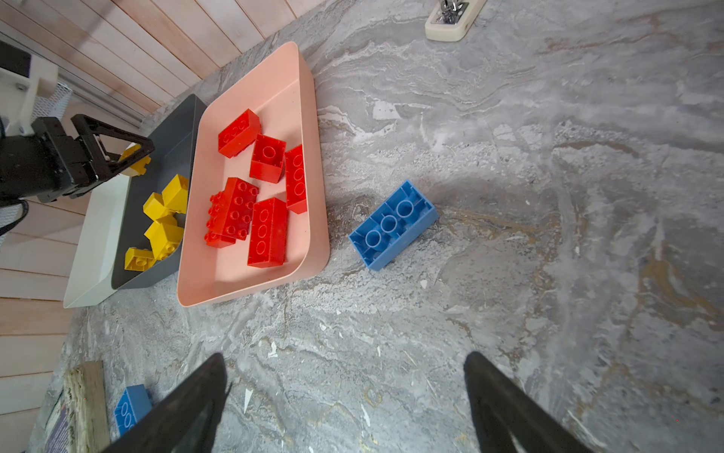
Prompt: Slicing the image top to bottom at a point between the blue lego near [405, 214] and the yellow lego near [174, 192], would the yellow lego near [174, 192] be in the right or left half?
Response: left

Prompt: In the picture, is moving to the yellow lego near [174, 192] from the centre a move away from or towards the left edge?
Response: towards

